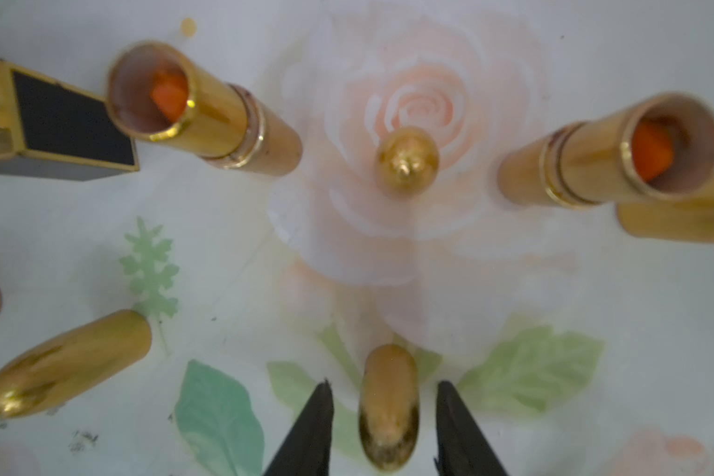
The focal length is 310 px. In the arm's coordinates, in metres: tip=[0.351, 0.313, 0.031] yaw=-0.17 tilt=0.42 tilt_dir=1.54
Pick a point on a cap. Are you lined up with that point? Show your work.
Cap: at (388, 407)
Where the gripper would land: (385, 395)
Error right in the image: about 0.001 m
Error up in the image: about 0.002 m
Image right, in the arm's axes = (cos(yaw), sin(yaw)) = (cos(-0.17), sin(-0.17)) = (0.986, -0.169)
Image up, in the arm's axes = (-sin(yaw), cos(yaw)) = (0.169, 0.986)
Move = error right * image right + error up * image up = 0.001 * (0.986, -0.169) + 0.002 * (0.169, 0.986) = (0.001, 0.002) m
Goal = tip + move = (0.351, 0.313) + (0.001, 0.002) = (0.352, 0.315) m
Length of the move = sqrt(0.001^2 + 0.002^2) = 0.002 m
Lined up (within 0.02 m)? 0.002 < 0.02, so yes
